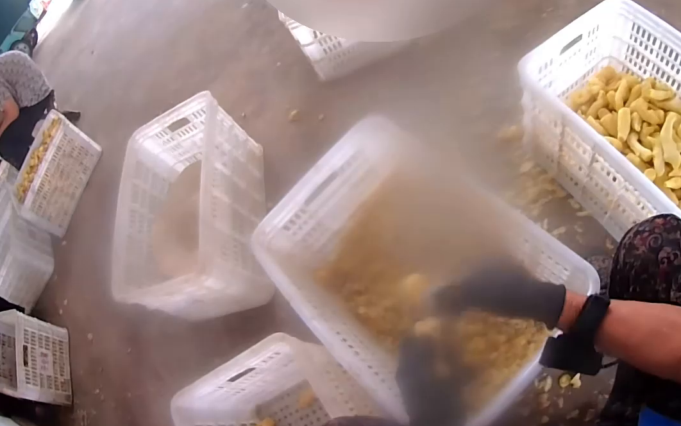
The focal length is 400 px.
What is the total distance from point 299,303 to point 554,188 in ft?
1.908

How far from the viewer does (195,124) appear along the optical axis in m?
1.080

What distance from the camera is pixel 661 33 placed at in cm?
54.4

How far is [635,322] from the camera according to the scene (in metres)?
0.301

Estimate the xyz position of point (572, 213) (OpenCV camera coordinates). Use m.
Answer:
(0.504, 0.012, 0.762)

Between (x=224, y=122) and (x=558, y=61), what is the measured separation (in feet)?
2.612

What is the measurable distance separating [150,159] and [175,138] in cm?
10.9

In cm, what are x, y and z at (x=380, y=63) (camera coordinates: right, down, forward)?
(10.8, -44.2, 110.9)

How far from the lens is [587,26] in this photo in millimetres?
646

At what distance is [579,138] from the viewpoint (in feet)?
1.982

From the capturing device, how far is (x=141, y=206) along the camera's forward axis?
3.530 feet

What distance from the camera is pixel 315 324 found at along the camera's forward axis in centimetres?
62.9

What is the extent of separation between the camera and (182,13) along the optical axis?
1886mm

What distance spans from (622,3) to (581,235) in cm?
53.4

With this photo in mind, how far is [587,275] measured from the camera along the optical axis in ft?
1.587

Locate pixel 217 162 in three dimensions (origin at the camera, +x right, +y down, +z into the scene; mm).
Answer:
(-305, -113, 930)
